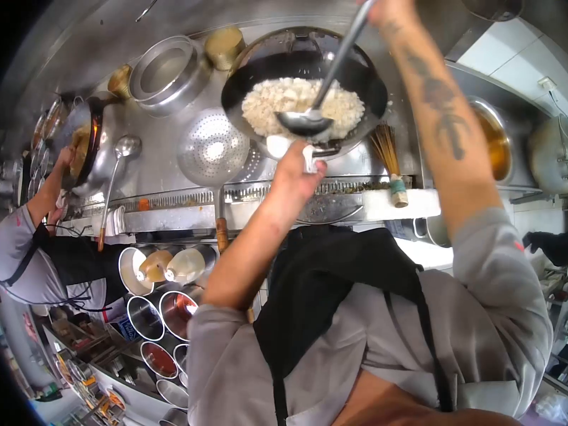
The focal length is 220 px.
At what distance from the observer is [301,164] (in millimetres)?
356

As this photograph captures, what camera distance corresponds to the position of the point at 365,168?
2.362 feet

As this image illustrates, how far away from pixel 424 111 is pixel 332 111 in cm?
35.1

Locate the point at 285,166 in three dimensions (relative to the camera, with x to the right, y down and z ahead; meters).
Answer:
(0.001, -0.074, 0.344)

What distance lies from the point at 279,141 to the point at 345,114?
24.8 centimetres

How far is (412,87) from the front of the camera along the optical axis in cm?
21.2

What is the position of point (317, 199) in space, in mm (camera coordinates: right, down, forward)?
(98, -42, 644)

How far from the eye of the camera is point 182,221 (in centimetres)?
69.5

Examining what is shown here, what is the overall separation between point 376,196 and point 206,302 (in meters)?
0.549

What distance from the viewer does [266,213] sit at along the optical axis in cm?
34.0

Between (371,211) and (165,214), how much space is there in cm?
69.8

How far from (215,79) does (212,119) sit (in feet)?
0.846

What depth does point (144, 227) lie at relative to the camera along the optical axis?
0.712m

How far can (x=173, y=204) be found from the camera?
77.0cm

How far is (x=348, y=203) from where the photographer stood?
64.0 centimetres

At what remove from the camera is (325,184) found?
73.1 centimetres

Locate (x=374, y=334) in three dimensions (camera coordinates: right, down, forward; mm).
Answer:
(84, 116, 171)

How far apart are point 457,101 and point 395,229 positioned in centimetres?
117.2
